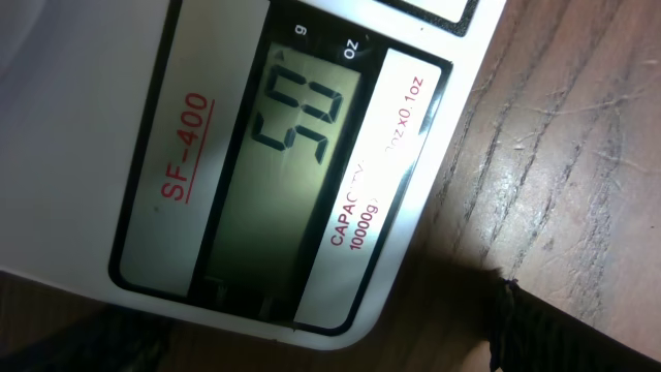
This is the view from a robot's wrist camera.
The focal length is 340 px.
Question: Any idea how wide the display seen at (306, 89) is?
Answer: 0.019 meters

Question: The scale is how far from the camera?
Answer: 0.070 meters

Question: The display seen at (306, 89): how long?
Answer: 0.053 meters

Question: how far is the scale seen at (228, 128) from the display seen at (306, 89) in real life
Answer: 0.018 meters

